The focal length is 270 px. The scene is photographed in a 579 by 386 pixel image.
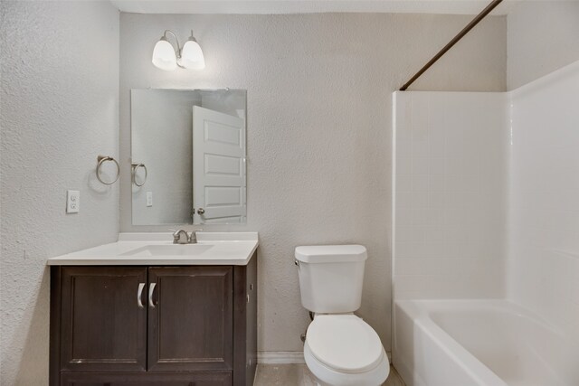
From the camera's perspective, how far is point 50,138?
50.0 inches

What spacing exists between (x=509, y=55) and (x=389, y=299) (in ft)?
5.95

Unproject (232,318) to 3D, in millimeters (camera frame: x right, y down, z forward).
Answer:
(-270, 591, 1279)

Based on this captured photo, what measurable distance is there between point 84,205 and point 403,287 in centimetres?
195

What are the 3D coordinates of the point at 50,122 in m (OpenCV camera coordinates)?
(-1.11, -0.33, 1.27)

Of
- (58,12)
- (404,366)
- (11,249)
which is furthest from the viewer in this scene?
(404,366)

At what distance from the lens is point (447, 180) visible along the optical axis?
5.77 feet

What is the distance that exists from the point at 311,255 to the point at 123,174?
134 centimetres

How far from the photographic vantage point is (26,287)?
116 centimetres

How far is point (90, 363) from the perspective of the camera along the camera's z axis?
1.27 meters

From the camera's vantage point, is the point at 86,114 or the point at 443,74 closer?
the point at 86,114

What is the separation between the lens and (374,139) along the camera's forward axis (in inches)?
71.3

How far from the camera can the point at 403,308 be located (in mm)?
1629

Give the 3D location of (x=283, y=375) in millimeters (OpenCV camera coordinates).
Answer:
(-36, 1123, 1674)

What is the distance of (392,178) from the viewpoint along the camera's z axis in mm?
1799

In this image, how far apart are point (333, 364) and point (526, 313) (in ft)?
4.17

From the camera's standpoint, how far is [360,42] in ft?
5.94

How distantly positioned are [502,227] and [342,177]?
1.08 m

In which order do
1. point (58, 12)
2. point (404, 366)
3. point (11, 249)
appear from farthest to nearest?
point (404, 366)
point (58, 12)
point (11, 249)

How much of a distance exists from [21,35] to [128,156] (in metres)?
0.79

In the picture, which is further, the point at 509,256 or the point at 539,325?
the point at 509,256

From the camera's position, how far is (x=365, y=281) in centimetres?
181

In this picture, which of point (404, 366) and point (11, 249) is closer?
point (11, 249)
